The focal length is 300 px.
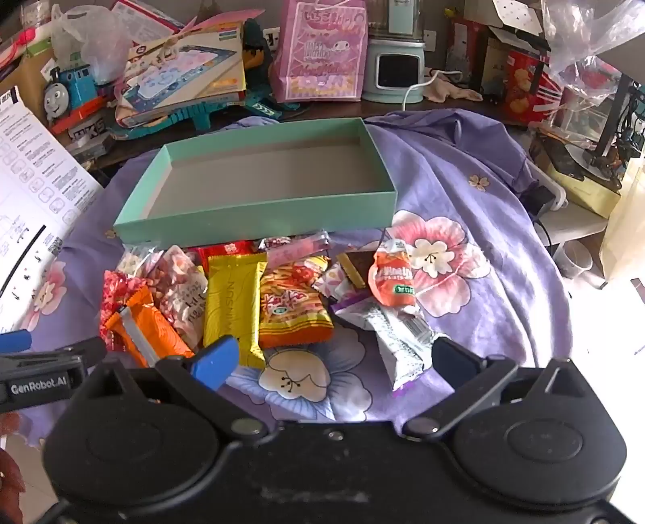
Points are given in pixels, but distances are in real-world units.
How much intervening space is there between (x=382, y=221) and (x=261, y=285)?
7.01 inches

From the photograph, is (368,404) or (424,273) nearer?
(368,404)

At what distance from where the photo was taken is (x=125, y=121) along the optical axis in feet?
1.668

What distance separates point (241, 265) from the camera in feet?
0.965

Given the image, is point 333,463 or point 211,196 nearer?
point 333,463

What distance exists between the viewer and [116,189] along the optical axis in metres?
0.490

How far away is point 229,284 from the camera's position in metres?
0.287

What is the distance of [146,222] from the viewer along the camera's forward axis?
12.95 inches

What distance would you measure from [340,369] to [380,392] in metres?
0.044

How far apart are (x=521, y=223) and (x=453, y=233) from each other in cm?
14.1

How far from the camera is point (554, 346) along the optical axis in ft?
0.901

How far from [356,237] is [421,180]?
16.6 cm

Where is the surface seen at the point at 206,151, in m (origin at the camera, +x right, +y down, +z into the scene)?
(-0.243, -0.218, 0.502)

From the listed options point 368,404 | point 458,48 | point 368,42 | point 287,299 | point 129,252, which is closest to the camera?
point 368,404

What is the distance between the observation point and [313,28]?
0.469 m

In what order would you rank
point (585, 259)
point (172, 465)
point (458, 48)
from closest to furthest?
point (172, 465) → point (458, 48) → point (585, 259)

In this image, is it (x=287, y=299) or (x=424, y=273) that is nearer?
(x=287, y=299)

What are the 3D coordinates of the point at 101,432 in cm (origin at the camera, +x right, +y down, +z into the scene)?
(-5.0, 3.5, 4.2)

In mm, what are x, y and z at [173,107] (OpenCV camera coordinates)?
(-361, -355, 532)

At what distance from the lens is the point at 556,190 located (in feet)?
1.467

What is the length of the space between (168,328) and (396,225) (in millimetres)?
304

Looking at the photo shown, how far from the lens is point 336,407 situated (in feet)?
0.817

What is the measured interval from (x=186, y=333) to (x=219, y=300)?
5.5 centimetres
